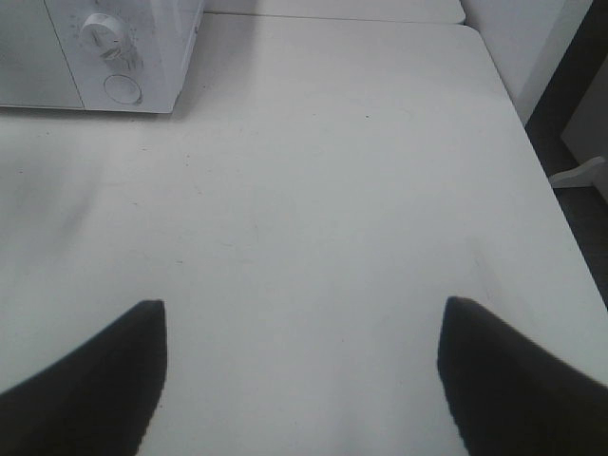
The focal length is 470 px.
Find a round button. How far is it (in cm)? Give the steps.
Position in the image: (121, 87)
Edge pixels: (105, 89), (140, 89)
Apparent size = 140 - 105 = 35 px
Physical size ≈ 3.5 cm
Depth = focal length × physical size / apparent size = 470 × 3.5 / 35 = 47.0 cm
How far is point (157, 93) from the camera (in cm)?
49.2
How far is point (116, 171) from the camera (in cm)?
47.7
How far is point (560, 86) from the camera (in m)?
1.812
